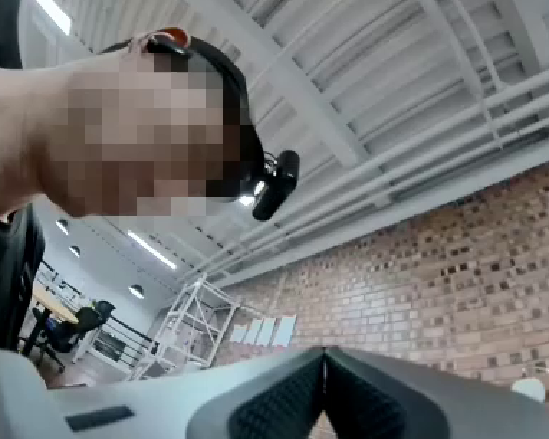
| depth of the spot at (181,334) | 2.67 m |
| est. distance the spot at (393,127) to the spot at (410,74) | 0.47 m |
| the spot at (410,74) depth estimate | 1.30 m |
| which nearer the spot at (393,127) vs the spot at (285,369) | the spot at (285,369) |
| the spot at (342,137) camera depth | 1.69 m |
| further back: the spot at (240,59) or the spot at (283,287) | the spot at (283,287) |
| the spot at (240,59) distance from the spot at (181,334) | 3.19 m |
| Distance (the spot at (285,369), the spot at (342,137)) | 1.86 m |
